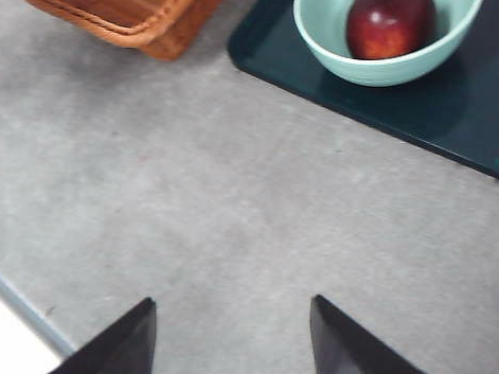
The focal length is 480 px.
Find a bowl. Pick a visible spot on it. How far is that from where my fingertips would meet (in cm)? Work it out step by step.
Where the fingertips would meet: at (234, 312), depth ≈ 12.3 cm
Bowl: at (328, 27), depth ≈ 36.5 cm
Ahead = object depth - fingertip depth = 36.5 - 12.3 = 24.2 cm
Right of the fingertips ≈ 7.4 cm
Down from the fingertips ≈ -16.0 cm
Straight-line distance = sqrt(ahead^2 + right^2 + down^2) = sqrt(24.2^2 + 7.4^2 + (-16.0)^2) = 29.9 cm
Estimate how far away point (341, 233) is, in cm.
32.1
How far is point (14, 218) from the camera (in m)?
0.416
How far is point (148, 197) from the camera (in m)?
0.382
